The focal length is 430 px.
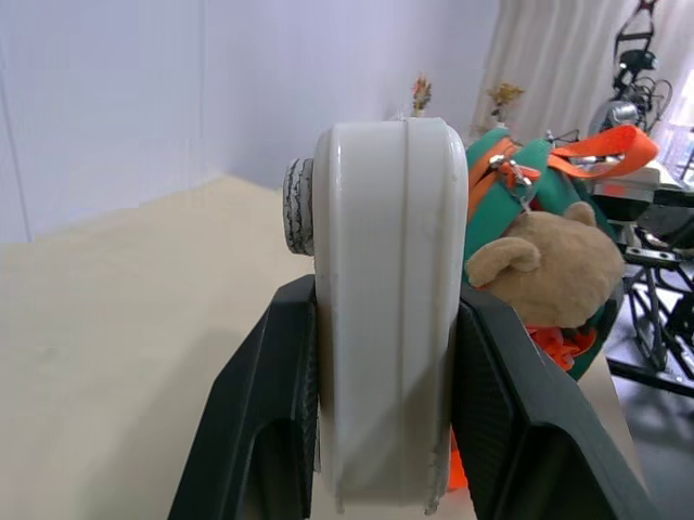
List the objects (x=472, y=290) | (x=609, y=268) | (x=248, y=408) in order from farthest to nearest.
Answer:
(x=609, y=268), (x=472, y=290), (x=248, y=408)

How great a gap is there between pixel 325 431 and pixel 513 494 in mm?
34

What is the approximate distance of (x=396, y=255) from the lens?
0.073 meters

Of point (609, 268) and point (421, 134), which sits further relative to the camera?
point (609, 268)

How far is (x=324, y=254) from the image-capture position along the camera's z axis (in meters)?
0.074

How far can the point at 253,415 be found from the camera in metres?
0.059

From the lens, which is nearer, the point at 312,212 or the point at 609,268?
the point at 312,212

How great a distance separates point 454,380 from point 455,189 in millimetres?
35

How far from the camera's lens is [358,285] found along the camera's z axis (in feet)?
0.240

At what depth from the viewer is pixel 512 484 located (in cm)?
6.0

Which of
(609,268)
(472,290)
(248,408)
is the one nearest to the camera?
(248,408)

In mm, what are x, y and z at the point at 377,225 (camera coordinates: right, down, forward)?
(5, -6, 73)

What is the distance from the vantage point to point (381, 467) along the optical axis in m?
0.080

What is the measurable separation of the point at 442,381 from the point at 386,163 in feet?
0.131

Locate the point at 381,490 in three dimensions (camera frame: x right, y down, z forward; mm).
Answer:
(7, 44, 81)

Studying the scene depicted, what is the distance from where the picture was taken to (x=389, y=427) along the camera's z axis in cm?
7.8

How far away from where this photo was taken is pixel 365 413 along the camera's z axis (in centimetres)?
7.7

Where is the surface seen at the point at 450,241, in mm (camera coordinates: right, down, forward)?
(18, -4, 72)

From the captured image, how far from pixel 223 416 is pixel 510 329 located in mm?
46

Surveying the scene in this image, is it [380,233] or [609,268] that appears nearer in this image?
[380,233]

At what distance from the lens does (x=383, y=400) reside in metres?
0.077
